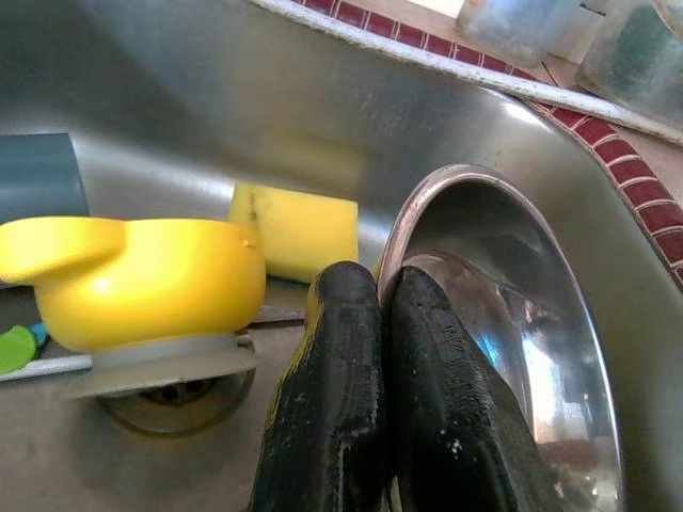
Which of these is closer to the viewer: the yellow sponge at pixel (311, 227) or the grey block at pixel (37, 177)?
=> The grey block.
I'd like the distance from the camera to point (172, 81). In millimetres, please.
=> 273mm.
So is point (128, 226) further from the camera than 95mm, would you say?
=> Yes.
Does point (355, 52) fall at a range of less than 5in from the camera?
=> No.
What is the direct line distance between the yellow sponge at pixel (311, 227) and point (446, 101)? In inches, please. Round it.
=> 5in.
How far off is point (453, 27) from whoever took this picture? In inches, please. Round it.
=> 11in.
